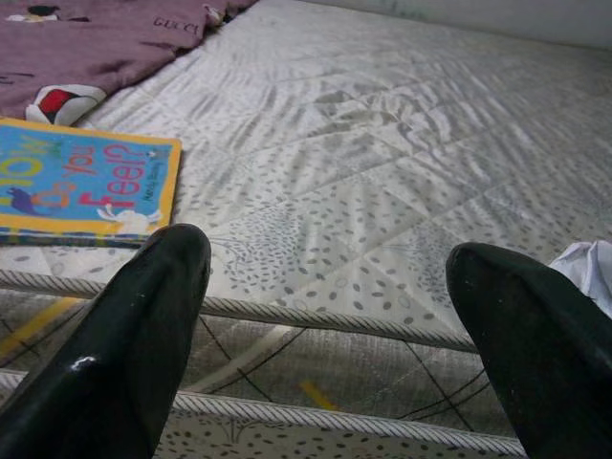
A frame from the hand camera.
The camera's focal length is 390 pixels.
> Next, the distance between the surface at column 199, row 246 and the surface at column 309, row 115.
489 millimeters
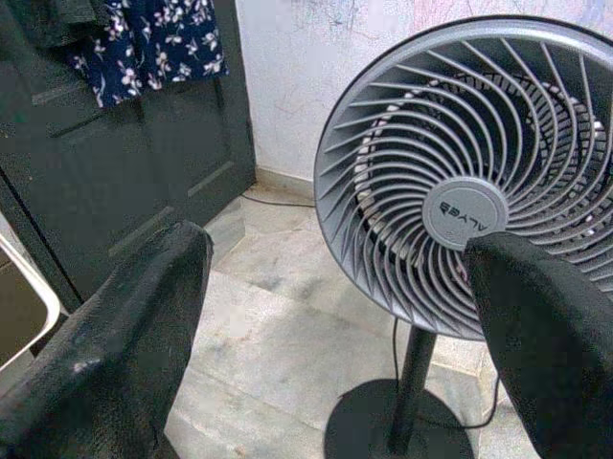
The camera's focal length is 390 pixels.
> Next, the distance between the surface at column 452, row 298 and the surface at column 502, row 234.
268 millimeters
